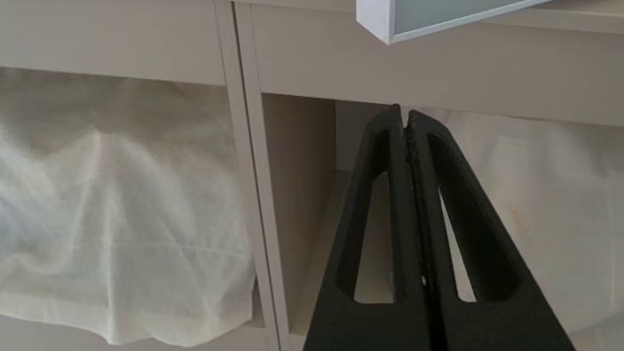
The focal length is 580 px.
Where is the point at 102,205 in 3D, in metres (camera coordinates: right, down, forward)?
(-0.276, 0.039, 0.803)

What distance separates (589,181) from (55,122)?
2.287 feet

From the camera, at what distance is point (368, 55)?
48.6 cm

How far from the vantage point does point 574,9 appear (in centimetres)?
42.0

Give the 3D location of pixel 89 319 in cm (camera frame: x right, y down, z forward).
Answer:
(-30.5, 19.7, 84.0)

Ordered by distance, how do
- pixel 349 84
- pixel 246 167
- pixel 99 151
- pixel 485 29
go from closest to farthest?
1. pixel 485 29
2. pixel 349 84
3. pixel 246 167
4. pixel 99 151

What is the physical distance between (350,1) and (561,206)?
14.95 inches

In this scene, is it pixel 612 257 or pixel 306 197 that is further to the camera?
pixel 306 197

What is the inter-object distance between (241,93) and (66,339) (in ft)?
1.91

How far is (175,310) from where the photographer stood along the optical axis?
2.700 ft

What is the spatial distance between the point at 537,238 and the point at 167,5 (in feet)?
1.62

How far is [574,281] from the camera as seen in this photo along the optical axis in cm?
70.2

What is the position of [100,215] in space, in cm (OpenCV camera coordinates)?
(-28.0, 5.2, 80.8)

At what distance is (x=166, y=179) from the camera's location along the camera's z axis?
78.9 cm

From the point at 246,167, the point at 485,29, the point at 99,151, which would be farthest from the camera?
the point at 99,151

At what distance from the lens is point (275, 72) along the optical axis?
523 millimetres

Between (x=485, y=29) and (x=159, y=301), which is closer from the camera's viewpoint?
(x=485, y=29)

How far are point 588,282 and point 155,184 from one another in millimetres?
566

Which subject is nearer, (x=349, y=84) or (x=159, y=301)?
(x=349, y=84)

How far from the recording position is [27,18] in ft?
1.76

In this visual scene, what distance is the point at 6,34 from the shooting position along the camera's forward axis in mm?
556

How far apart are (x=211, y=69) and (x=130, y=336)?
45.9 centimetres

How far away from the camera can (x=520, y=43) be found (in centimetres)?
44.7
